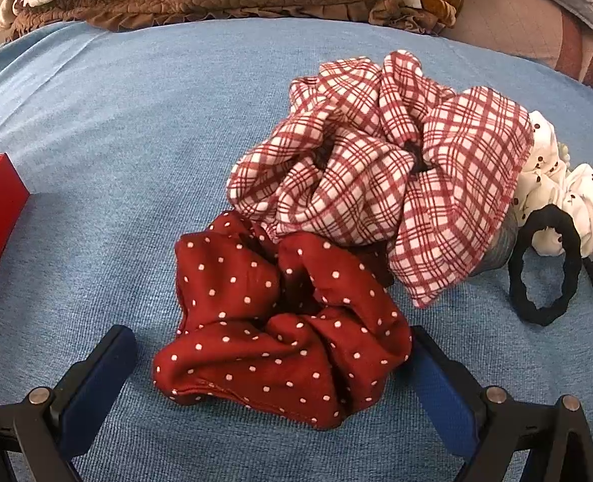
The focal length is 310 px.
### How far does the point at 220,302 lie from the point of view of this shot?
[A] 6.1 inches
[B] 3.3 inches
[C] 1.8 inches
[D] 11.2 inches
B

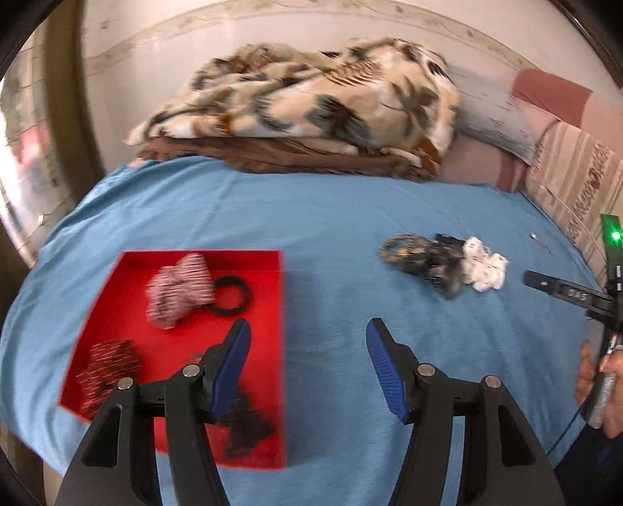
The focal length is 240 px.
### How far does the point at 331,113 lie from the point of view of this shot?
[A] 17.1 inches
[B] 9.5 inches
A

